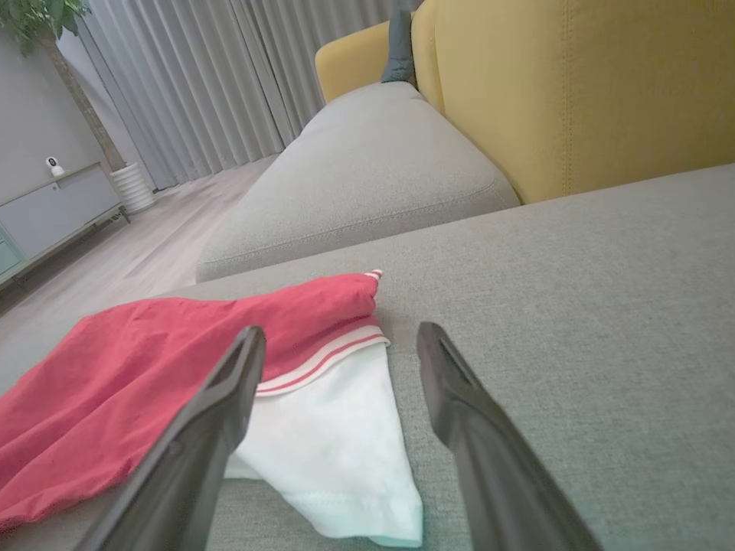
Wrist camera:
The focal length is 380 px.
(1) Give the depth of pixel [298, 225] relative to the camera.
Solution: 61.6 cm.
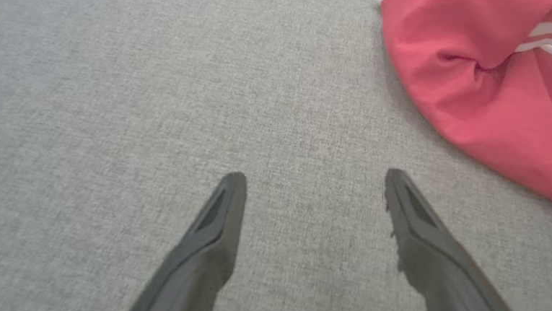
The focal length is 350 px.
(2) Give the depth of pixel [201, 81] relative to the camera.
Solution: 18.7 cm.
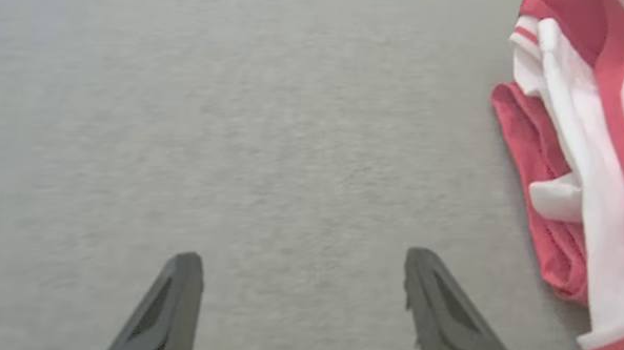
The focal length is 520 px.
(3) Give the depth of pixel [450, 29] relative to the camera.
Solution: 29.6 cm.
